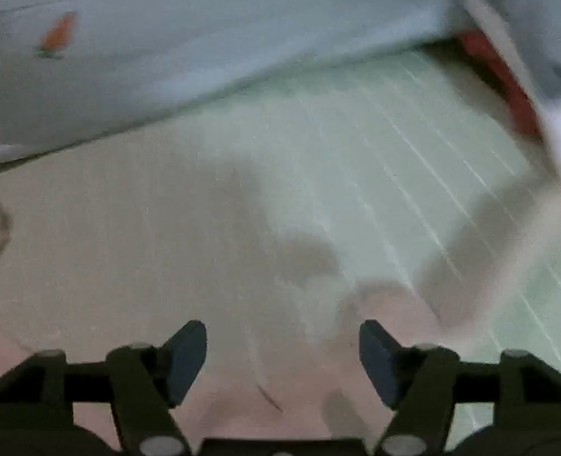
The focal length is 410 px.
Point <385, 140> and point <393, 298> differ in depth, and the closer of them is point <393, 298>.
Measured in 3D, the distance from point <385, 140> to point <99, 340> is 31.6 cm.
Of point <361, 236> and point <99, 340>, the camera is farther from point <361, 236>.
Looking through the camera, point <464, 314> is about 25.0 cm away.
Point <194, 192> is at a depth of 37.4 cm.
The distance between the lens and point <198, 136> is 43.9 cm.
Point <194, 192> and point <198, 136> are 9.5 cm apart.
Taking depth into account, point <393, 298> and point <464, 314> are 5.0 cm apart.
